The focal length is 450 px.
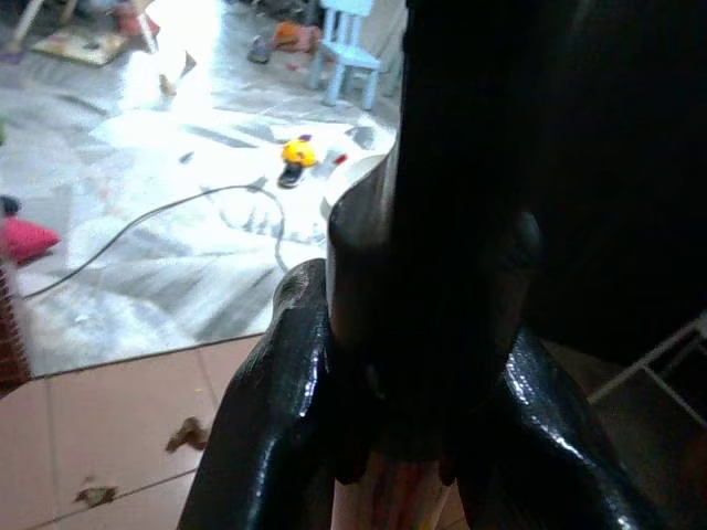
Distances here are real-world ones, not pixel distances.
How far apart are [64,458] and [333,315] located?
0.967 meters

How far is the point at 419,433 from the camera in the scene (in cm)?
6.5

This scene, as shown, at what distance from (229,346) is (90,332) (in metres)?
0.298

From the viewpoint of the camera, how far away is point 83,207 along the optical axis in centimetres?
128.8

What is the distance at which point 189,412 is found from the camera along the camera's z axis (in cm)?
92.2

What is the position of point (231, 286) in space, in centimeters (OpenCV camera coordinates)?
(-33.6, 6.5, 122.5)

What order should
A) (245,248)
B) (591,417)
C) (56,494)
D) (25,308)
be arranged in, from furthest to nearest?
(245,248), (25,308), (56,494), (591,417)

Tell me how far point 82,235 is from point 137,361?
0.447 metres

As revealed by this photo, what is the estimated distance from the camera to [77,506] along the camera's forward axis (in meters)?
0.762

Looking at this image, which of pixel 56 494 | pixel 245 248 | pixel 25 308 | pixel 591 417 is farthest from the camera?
pixel 245 248

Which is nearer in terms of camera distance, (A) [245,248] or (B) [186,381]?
(B) [186,381]

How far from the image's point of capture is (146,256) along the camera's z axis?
1.212 metres

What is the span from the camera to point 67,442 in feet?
2.697

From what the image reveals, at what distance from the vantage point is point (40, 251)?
109.5 centimetres

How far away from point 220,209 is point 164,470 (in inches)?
33.72

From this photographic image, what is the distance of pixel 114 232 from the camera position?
1.246 meters

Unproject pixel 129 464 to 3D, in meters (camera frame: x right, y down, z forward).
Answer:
(-0.414, 0.372, 0.825)

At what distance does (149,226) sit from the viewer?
4.283 ft

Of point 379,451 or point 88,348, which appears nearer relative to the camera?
point 379,451

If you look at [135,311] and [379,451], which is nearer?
[379,451]

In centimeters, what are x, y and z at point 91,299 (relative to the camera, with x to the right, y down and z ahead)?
(-61.8, 8.8, 105.3)

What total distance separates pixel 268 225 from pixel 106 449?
0.823 m
